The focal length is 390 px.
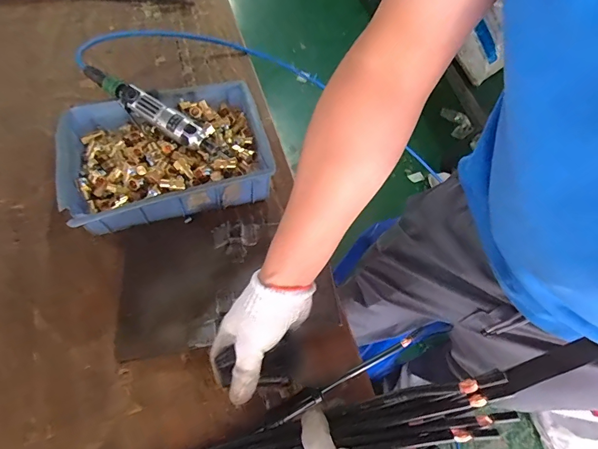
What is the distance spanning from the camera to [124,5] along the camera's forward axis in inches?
35.37

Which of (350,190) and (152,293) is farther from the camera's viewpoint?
(152,293)

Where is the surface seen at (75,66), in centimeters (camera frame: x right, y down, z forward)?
(-45.9, -32.3, 79.8)

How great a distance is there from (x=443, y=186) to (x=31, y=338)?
608 millimetres

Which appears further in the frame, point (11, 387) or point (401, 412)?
point (11, 387)

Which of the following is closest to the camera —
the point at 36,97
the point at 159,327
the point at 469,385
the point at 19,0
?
the point at 469,385

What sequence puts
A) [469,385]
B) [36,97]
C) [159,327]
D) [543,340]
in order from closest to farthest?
[469,385], [543,340], [159,327], [36,97]

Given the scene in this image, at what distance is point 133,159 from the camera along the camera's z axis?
571mm

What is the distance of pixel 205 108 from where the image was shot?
636 mm

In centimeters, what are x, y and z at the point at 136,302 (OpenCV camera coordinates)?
(-22.3, 10.7, 53.4)

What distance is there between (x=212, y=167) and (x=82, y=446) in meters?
0.384

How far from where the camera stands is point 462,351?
607 mm

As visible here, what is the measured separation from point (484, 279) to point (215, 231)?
38.8 cm

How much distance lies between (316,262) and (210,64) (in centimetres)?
57.9

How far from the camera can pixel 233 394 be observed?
0.415 meters

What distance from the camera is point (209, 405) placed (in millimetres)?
489

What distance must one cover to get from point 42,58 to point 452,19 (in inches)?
32.06

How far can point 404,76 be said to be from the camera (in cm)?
34.0

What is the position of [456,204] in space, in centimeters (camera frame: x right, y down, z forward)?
(22.4, -2.8, 55.1)

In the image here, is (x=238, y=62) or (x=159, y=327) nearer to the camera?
(x=159, y=327)

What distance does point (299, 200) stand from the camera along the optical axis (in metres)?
0.405

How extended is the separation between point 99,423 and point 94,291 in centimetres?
17.3

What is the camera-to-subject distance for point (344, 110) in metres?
0.370
